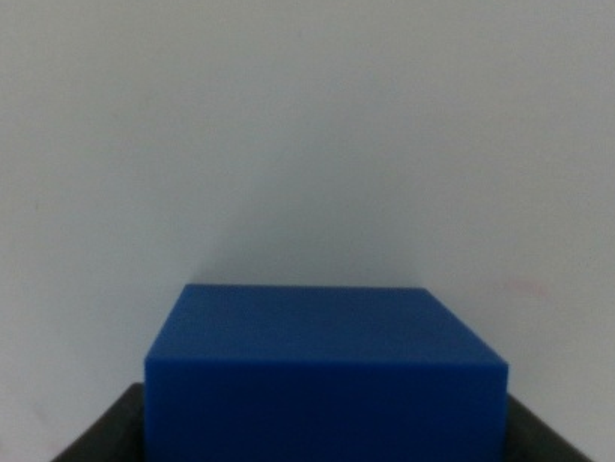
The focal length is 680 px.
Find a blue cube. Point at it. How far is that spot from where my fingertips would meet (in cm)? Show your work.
Where the fingertips would meet: pixel (314, 434), depth: about 11.9 cm
Blue cube: pixel (325, 410), depth: about 10.1 cm
Ahead = object depth - fingertip depth = 10.1 - 11.9 = -1.8 cm
Right of the fingertips: about 0.1 cm
Down from the fingertips: about -0.8 cm
Total distance = sqrt(ahead^2 + right^2 + down^2) = sqrt((-1.8)^2 + 0.1^2 + (-0.8)^2) = 2.0 cm
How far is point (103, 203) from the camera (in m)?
0.156
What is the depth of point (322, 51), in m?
0.150
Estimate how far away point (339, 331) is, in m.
0.119
